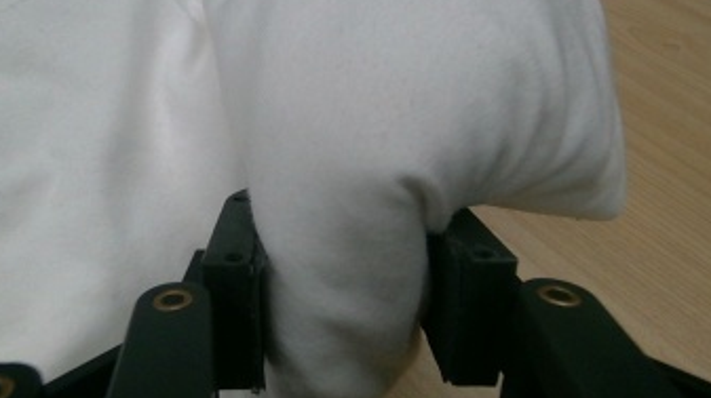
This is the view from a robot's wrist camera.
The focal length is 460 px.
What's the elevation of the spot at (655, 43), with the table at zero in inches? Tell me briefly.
Relative to the table, the height of the spot at (655, 43) is 0.0 inches.
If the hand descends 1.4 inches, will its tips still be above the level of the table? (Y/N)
Y.
